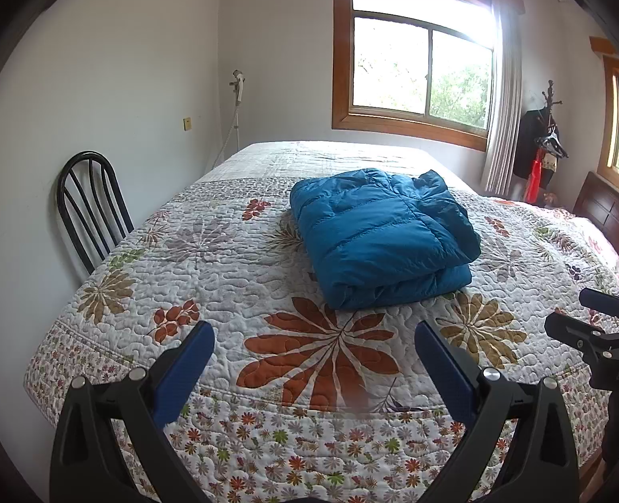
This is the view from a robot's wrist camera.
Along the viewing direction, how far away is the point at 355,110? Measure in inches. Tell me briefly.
70.6 inches from the camera.
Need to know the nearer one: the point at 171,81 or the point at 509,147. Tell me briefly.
The point at 171,81, by the look of it.
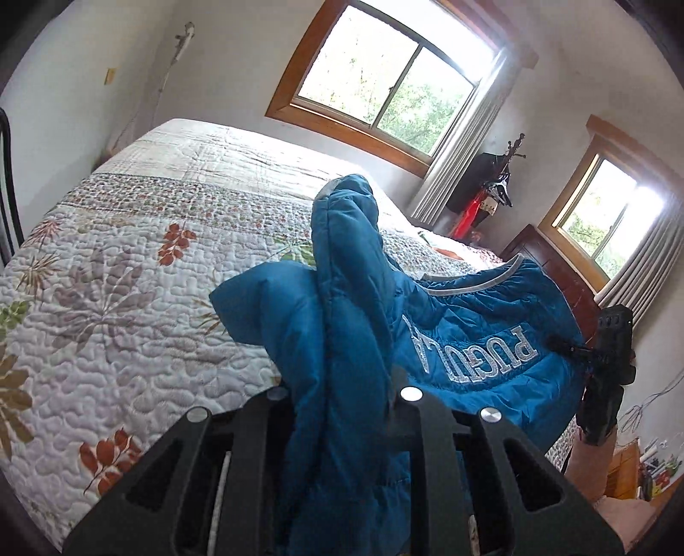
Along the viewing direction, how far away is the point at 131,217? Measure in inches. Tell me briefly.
13.0 inches from the camera.
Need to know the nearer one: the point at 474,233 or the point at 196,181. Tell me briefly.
The point at 196,181, by the look of it.
